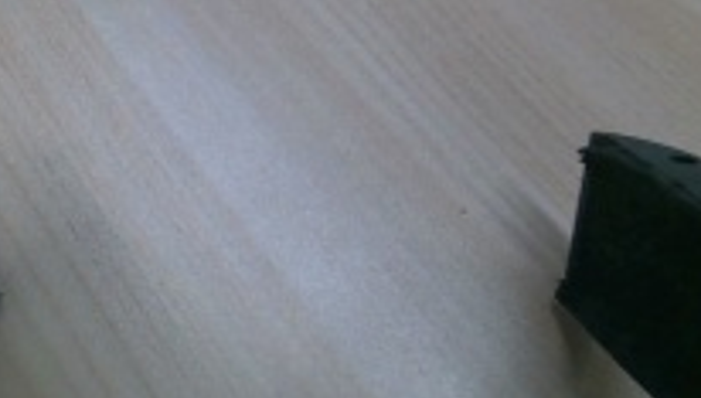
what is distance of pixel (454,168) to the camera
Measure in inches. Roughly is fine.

6 inches

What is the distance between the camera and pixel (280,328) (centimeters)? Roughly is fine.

13 centimeters

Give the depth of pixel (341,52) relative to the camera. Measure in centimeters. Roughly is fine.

16 centimeters

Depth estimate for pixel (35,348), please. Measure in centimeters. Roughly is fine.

12 centimeters

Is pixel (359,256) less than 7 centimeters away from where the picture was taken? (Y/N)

N

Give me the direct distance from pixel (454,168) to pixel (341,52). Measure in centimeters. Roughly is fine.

3 centimeters

